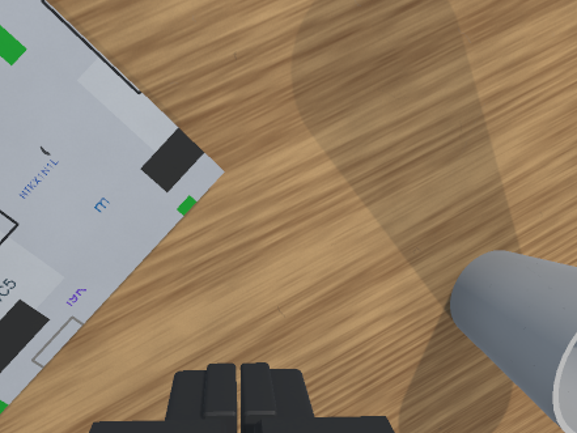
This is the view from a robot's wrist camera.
What's the depth to the cup @ (x=544, y=327), in centimetres? Return JSON. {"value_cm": 23.5}
depth of the spot at (x=461, y=255)
Measure in centimetres. Return JSON. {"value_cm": 29.7}
Please identify which of the spot at (x=104, y=84) and the spot at (x=271, y=224) is nearest the camera. Return JSON. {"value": "spot at (x=104, y=84)"}
Give the depth of the spot at (x=326, y=267) relative to the camera. Measure in centimetres. Return JSON. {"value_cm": 26.7}
distance from camera to the spot at (x=33, y=346), in centimetres? Return JSON. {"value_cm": 20.8}
whether the spot at (x=418, y=262) is farther from the viewer than the spot at (x=93, y=407)
Return JSON. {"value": true}
dist the cup @ (x=544, y=327) to the spot at (x=93, y=407), in centimetres? Return JSON. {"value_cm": 21.0}
